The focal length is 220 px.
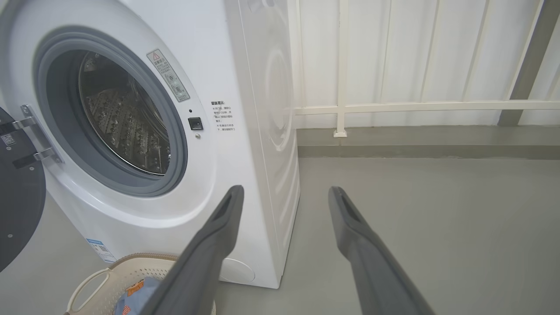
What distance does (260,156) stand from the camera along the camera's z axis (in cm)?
39.4

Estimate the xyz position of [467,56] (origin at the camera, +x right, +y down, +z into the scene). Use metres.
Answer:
(0.862, -0.538, 0.942)

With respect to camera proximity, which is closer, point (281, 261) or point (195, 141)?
point (195, 141)

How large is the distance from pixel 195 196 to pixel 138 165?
25.6 cm

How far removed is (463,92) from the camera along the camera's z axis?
100.7cm

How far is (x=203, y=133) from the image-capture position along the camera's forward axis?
0.373 metres

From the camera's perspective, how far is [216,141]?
0.352 meters

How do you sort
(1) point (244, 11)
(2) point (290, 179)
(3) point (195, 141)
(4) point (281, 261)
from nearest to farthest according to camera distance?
(1) point (244, 11) < (3) point (195, 141) < (4) point (281, 261) < (2) point (290, 179)

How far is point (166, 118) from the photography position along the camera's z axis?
14.51 inches

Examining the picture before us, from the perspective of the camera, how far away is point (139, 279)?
0.581 m

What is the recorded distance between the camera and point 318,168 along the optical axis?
1098mm

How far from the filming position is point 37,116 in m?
0.441

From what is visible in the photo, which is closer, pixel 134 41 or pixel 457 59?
pixel 134 41

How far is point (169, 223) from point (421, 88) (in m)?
1.250

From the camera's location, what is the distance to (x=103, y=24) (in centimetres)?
31.1

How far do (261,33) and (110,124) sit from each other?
0.510 metres

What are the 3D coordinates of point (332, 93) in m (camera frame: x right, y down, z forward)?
(0.290, -0.437, 1.164)

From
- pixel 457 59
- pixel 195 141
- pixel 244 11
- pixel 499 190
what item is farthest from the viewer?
pixel 457 59

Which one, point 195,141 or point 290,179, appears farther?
point 290,179

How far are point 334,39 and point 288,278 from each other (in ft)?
3.516

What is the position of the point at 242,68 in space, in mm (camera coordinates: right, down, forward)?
(-52, -149, 304)

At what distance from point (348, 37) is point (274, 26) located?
78.7cm

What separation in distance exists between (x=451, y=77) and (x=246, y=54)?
3.787 feet
